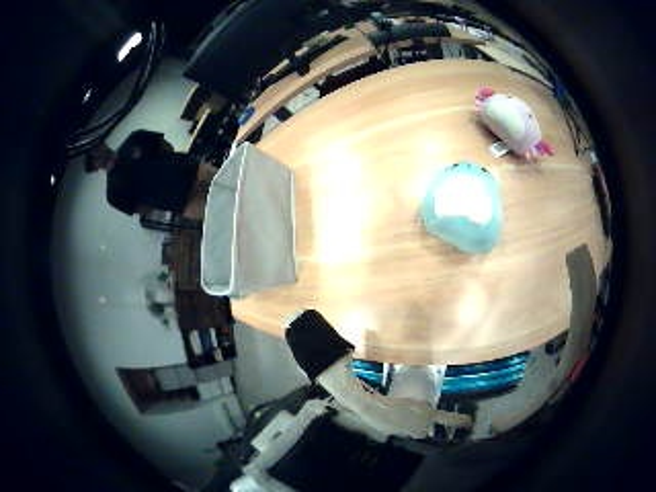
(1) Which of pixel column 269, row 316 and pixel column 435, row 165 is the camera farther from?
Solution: Pixel column 269, row 316.
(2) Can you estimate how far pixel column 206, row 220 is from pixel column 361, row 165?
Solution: Approx. 17.7 inches.
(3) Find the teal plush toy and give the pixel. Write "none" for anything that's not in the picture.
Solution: column 462, row 208
